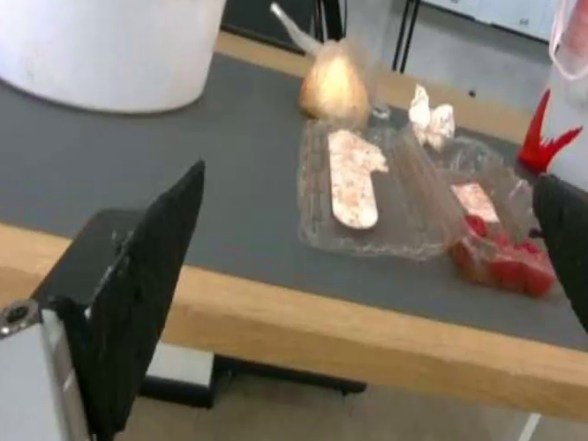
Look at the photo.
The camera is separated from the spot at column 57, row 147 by 30.0 cm.
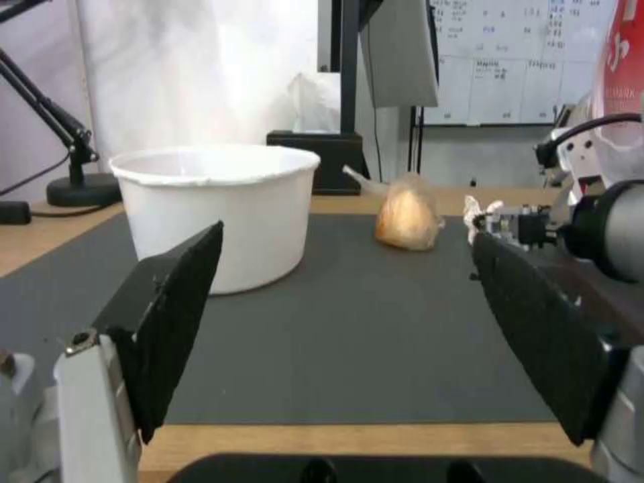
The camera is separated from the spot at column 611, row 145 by 36.0 cm.
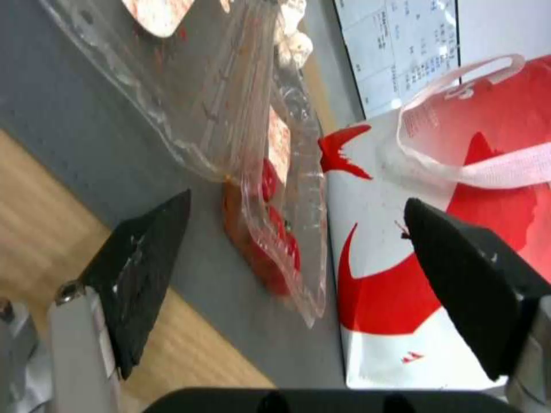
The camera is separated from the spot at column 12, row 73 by 7.4 cm.
